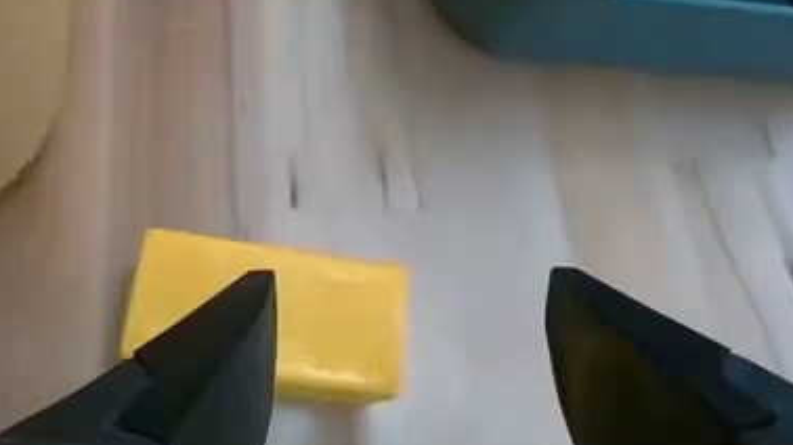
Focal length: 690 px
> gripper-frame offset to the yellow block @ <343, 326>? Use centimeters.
It's 1.1cm left, 2.6cm down and 3.5cm forward.
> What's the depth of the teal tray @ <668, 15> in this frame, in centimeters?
Approximately 18.5cm.
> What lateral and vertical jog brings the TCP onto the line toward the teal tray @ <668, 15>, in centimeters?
That's 7.8cm right and 3.5cm up.
